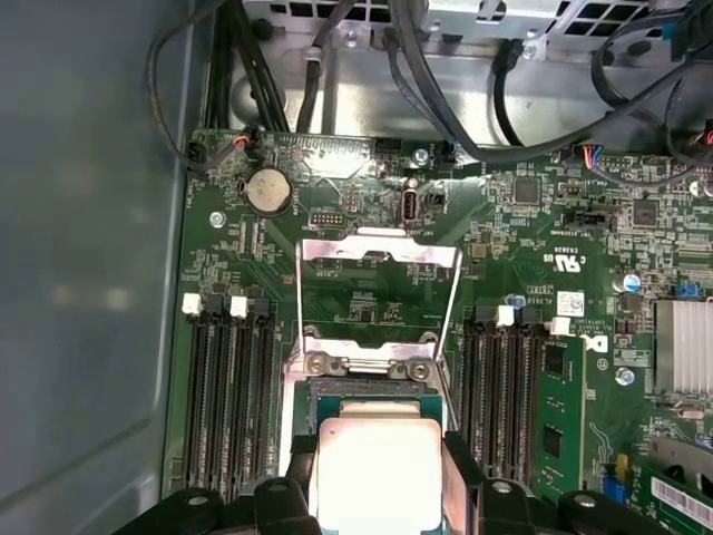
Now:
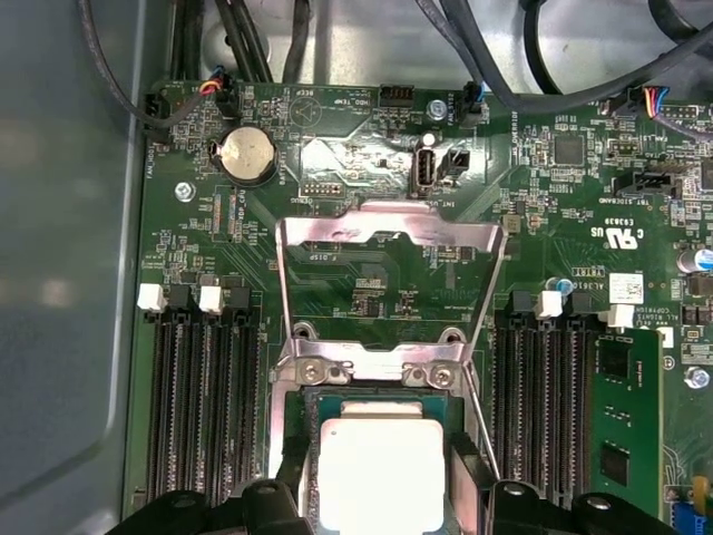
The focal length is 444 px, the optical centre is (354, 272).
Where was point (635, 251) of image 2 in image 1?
[578, 274]
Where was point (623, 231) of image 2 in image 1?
[569, 257]
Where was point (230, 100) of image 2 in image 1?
[255, 148]
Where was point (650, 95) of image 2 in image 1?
[587, 151]
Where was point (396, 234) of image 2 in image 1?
[385, 256]
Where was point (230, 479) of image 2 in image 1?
[249, 450]
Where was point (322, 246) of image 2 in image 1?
[326, 265]
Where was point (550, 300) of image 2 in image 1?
[505, 312]
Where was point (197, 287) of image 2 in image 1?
[227, 296]
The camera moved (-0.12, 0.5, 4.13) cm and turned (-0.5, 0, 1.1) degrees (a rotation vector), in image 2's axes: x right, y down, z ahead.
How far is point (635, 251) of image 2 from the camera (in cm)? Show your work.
Match in image 1: (578, 274)
Lens distortion: small
Without the rotation = (578, 274) rotated by (0.5, 0, -1.1) degrees = (578, 266)
Disparity in x = 578 - 635 = -57 px
Pixels from centre = 578 - 354 = 224 px
Depth = (focal length * move right - pixels from centre * move ahead) / disparity = (444 * (-0.12) - 224 * 4.13) / (-57) = (-53.28 - 925.12) / (-57) = -978.4 / (-57) = 17.2 cm
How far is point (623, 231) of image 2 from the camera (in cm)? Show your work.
Match in image 1: (569, 257)
Lens distortion: small
Without the rotation = (569, 257) rotated by (0.5, 0, -1.1) degrees = (569, 249)
Disparity in x = 569 - 623 = -54 px
Pixels from centre = 569 - 354 = 215 px
Depth = (focal length * move right - pixels from centre * move ahead) / disparity = (444 * (-0.12) - 215 * 4.13) / (-54) = (-53.28 - 887.95) / (-54) = -941.23 / (-54) = 17.4 cm
